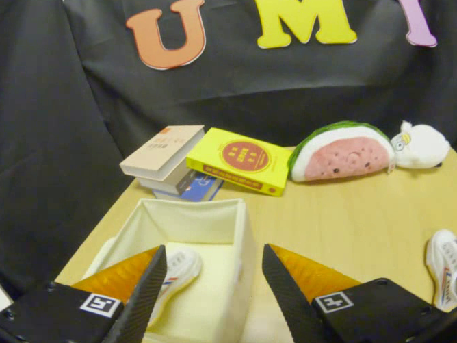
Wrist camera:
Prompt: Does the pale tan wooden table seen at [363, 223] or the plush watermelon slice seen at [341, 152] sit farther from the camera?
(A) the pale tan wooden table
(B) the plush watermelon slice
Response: B

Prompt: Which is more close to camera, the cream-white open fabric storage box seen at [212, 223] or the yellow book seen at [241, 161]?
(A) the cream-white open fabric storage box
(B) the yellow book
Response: A

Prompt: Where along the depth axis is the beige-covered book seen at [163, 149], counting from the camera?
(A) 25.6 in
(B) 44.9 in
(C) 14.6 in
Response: A

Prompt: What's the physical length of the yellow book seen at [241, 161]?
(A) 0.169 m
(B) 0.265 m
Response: B

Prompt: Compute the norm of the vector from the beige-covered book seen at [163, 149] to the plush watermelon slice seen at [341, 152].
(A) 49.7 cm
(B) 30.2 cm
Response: A

